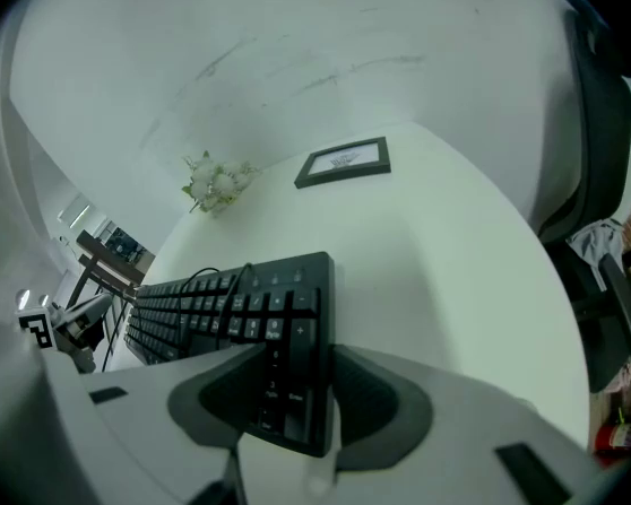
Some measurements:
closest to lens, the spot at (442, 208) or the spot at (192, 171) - The spot at (442, 208).
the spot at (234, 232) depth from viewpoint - 28.5cm.
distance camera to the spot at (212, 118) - 31.7cm.
